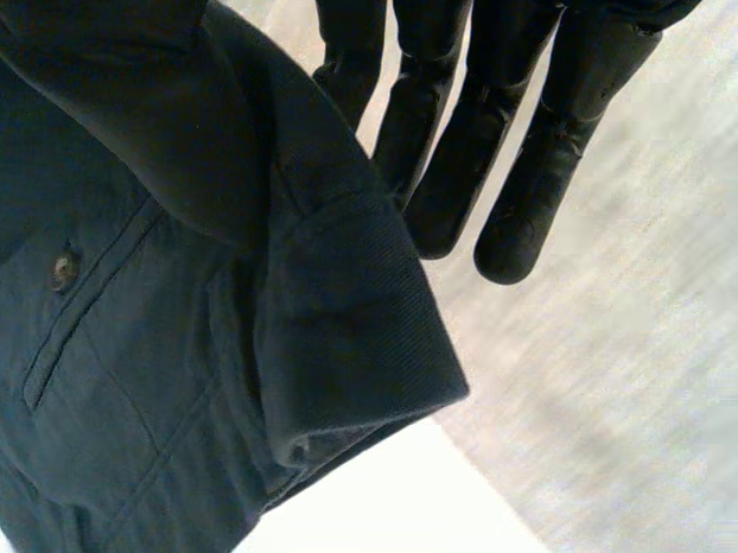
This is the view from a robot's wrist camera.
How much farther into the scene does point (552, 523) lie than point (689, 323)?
roughly 3.3 inches

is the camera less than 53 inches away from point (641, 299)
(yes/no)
yes

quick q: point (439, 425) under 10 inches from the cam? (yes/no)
no

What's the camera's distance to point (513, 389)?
roughly 25.3 inches

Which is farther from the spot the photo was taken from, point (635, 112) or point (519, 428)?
point (519, 428)

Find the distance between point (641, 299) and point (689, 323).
roughly 2.2 inches

